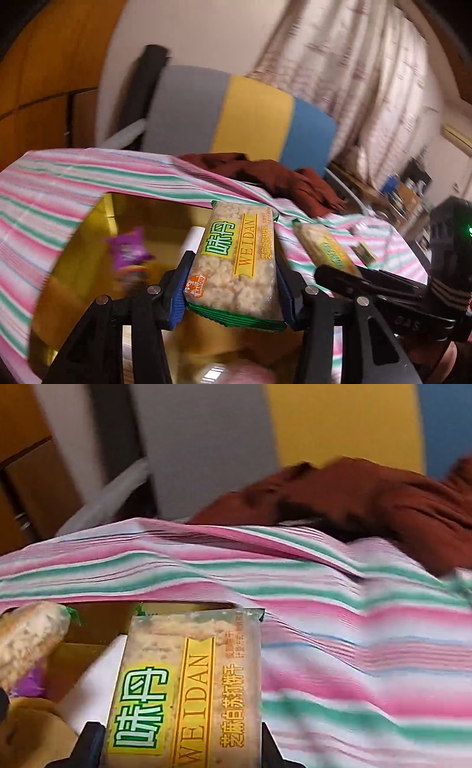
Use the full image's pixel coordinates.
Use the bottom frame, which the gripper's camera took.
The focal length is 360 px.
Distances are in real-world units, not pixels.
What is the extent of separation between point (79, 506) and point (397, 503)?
1.37 m

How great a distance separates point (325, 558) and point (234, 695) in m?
0.27

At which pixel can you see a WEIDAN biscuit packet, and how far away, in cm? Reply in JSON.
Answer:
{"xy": [185, 730], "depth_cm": 9.8}

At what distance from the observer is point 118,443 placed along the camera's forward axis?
106.5 centimetres

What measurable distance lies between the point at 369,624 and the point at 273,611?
0.09m

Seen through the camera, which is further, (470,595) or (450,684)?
(470,595)

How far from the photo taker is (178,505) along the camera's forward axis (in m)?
1.02

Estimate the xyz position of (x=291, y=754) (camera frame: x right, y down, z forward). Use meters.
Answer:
(0.037, 0.106, 0.196)

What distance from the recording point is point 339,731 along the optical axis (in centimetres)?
19.9

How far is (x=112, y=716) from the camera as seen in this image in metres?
0.10

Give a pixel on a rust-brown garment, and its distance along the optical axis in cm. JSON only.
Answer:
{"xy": [408, 504], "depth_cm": 33.6}

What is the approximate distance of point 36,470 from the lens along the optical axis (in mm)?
1151

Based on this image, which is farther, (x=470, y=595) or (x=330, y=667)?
(x=470, y=595)

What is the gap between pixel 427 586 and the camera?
0.991ft

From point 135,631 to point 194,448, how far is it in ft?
2.91

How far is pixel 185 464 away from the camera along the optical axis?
3.157ft

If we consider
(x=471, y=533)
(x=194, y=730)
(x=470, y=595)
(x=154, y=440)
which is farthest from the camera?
(x=154, y=440)

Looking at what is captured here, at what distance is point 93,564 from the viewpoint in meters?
0.46

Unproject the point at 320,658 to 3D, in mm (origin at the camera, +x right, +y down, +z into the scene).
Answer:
(61, 57, 245)
